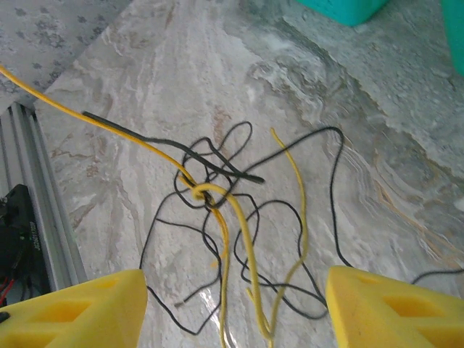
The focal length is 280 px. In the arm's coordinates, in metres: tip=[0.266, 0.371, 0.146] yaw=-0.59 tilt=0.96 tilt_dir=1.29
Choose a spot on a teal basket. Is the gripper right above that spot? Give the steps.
Teal basket: pixel (349, 12)
Going straight down, the gripper lands at: (309, 296)
Error right in the image ≈ 0.071 m
Error up in the image ≈ 0.218 m
Image right, in the arm's axes = (cos(yaw), sin(yaw)) = (cos(-0.59), sin(-0.59)) = (0.831, -0.556)
Image up, in the arm's axes = (-sin(yaw), cos(yaw)) = (0.556, 0.831)
Move = error right × image right + error up × image up = 0.071 × (0.831, -0.556) + 0.218 × (0.556, 0.831) = (0.180, 0.142) m
Goal = tip + move = (0.266, 0.371) + (0.180, 0.142) = (0.446, 0.513) m
Distance to move = √(0.180² + 0.142²) = 0.229 m
Lined up (within 0.02 m)? 0.229 ≥ 0.02, so no
